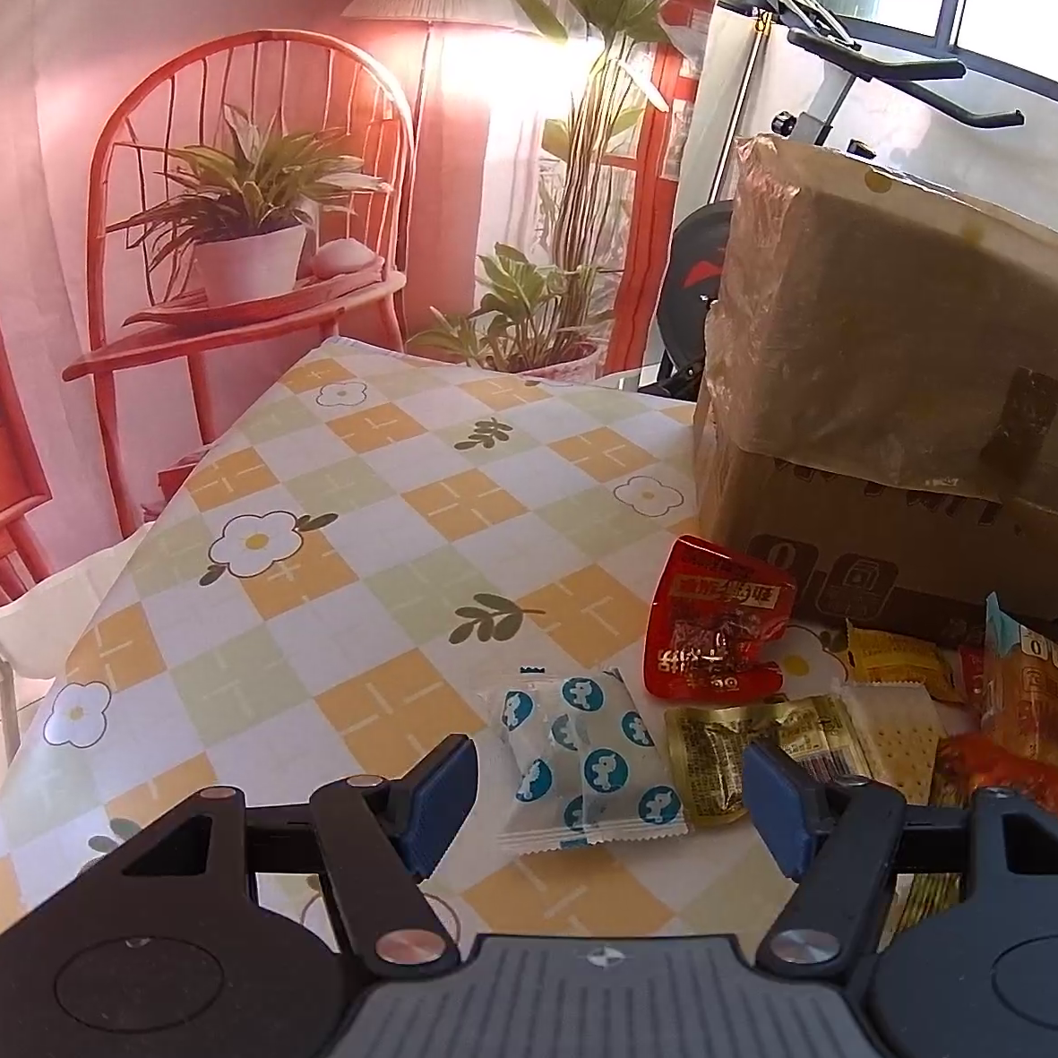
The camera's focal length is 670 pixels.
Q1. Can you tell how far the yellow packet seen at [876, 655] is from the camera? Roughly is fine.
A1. 33 centimeters

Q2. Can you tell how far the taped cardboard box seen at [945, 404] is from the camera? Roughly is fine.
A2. 25 centimeters

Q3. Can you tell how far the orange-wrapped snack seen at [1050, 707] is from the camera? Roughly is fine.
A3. 25 centimeters

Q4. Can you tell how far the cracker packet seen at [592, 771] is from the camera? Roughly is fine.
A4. 24 centimeters

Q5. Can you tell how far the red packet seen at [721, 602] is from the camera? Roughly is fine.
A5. 32 centimeters

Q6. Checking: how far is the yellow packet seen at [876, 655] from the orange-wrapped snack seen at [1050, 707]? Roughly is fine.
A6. 10 centimeters

